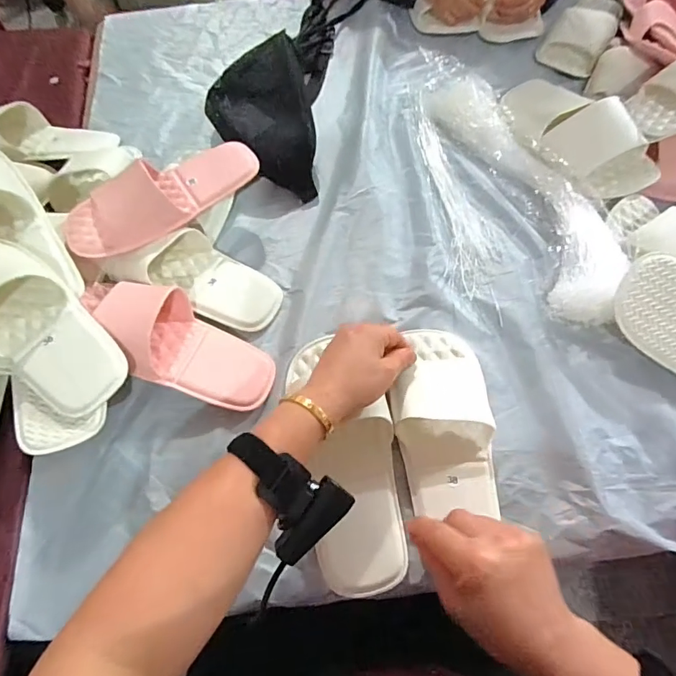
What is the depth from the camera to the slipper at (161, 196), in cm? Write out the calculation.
Edges: (73, 254), (240, 143)
Real span across the line of sight ~ 22.9 cm
Span in the image = sqrt((240 - 73)**2 + (254 - 143)**2) = 201 px
Focal length ~ 450 px
Distance from the camera = focal length * real span / span in the image = 450 * 22.9 / 201 = 51.3 cm
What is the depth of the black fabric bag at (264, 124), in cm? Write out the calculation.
Edges: (266, 40), (307, 203)
Real span across the line of sight ~ 23.1 cm
Span in the image = sqrt((307 - 266)**2 + (203 - 40)**2) = 168 px
Distance from the camera = focal length * real span / span in the image = 450 * 23.1 / 168 = 61.9 cm
